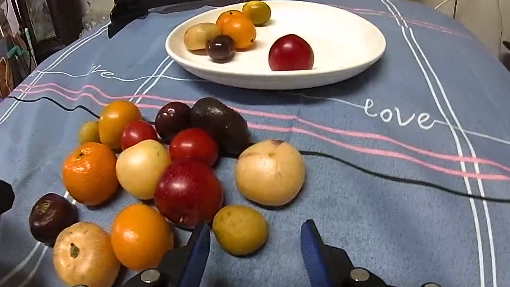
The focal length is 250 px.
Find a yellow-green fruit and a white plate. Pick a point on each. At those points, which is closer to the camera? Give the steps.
Yellow-green fruit: pixel (239, 227), depth ≈ 12.2 cm
White plate: pixel (345, 42), depth ≈ 27.6 cm
Comparison: 12.2 < 27.6
Closer to the camera: yellow-green fruit
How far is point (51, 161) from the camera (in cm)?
19.3
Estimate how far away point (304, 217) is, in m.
0.143
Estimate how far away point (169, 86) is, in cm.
24.7
